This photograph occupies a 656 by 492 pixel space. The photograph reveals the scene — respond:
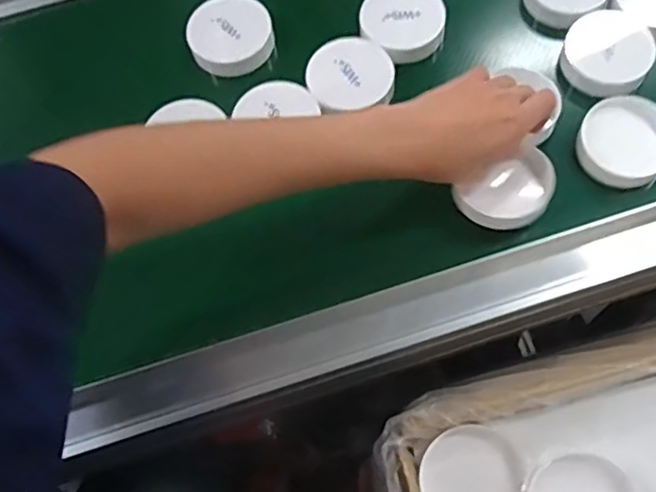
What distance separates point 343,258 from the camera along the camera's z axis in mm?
499

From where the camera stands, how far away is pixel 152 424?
0.443 m

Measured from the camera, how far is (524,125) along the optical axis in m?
0.461

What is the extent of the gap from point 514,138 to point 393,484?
0.277 meters

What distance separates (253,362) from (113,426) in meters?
0.115

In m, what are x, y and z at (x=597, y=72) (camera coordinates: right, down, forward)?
(0.244, -0.151, 0.542)

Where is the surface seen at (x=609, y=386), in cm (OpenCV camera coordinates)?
(21.2, 10.6, 41.8)

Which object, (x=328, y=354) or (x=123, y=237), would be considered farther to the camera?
(x=328, y=354)

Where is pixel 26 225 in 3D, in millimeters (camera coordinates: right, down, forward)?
(-147, -8, 302)

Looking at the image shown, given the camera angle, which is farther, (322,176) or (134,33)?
(134,33)

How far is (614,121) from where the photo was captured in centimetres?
50.4

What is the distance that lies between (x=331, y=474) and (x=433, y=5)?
773 millimetres

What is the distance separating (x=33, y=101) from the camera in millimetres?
705

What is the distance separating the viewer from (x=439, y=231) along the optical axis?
49.1 cm

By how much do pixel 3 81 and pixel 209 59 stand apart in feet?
0.835

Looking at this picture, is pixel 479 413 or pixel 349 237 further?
pixel 349 237

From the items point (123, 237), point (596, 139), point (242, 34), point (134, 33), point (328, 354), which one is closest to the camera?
point (123, 237)

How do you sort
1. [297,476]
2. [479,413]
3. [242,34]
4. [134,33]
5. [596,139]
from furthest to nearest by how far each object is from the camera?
[297,476], [134,33], [242,34], [596,139], [479,413]

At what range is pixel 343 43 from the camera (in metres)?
0.564

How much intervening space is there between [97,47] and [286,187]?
391 mm

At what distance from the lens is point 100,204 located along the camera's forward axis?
0.343 metres

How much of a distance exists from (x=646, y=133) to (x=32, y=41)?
606 mm

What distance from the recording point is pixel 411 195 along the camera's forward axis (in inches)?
19.38
